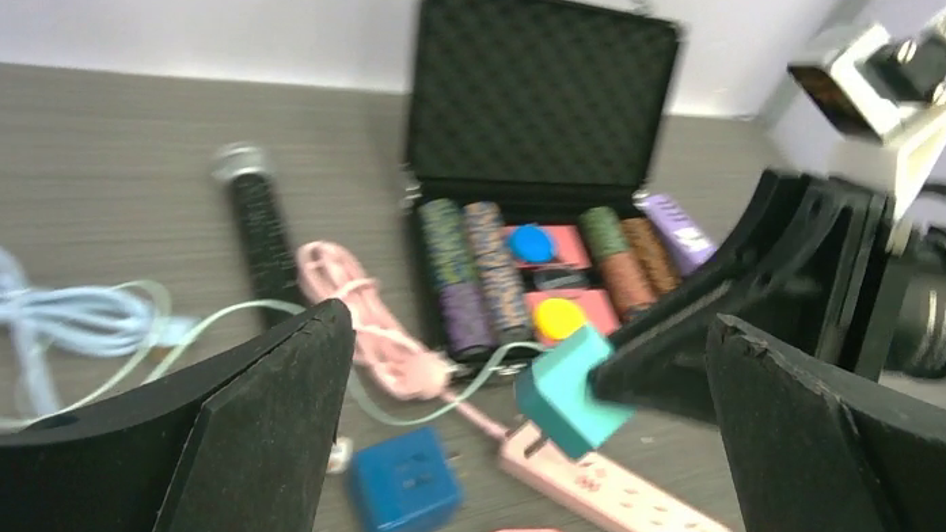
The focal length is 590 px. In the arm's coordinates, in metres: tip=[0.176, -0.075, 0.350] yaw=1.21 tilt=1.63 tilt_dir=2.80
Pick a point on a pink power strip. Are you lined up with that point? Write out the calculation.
Pink power strip: pixel (588, 485)
Where the gripper would land if lowered straight down: below the picture
Offset right in the picture ≈ 0.148 m
Offset up in the picture ≈ 0.100 m
Picture right, in the arm's axes = (cos(yaw), sin(yaw)) = (cos(1.21), sin(1.21)) = (0.353, 0.936)
Picture up, in the arm's axes = (-sin(yaw), cos(yaw)) = (-0.936, 0.353)
Move = offset right × picture right + offset up × picture up = 0.148 × (0.353, 0.936) + 0.100 × (-0.936, 0.353) = (-0.041, 0.174) m
Target = tip + move = (0.176, -0.075) + (-0.041, 0.174) = (0.135, 0.099) m
Length of the move = √((-0.041)² + 0.174²) = 0.179 m
Lined up (within 0.02 m)? 0.179 ≥ 0.02, so no
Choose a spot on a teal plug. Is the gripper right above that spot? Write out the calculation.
Teal plug: pixel (573, 417)
Where the gripper would land if lowered straight down: below the picture
Offset right in the picture ≈ 0.046 m
Offset up in the picture ≈ 0.026 m
Picture right, in the arm's axes = (cos(yaw), sin(yaw)) = (cos(1.21), sin(1.21)) = (0.353, 0.936)
Picture up, in the arm's axes = (-sin(yaw), cos(yaw)) = (-0.936, 0.353)
Move = offset right × picture right + offset up × picture up = 0.046 × (0.353, 0.936) + 0.026 × (-0.936, 0.353) = (-0.008, 0.052) m
Target = tip + move = (0.176, -0.075) + (-0.008, 0.052) = (0.168, -0.023) m
Length of the move = √((-0.008)² + 0.052²) = 0.053 m
Lined up (within 0.02 m)? 0.053 ≥ 0.02, so no
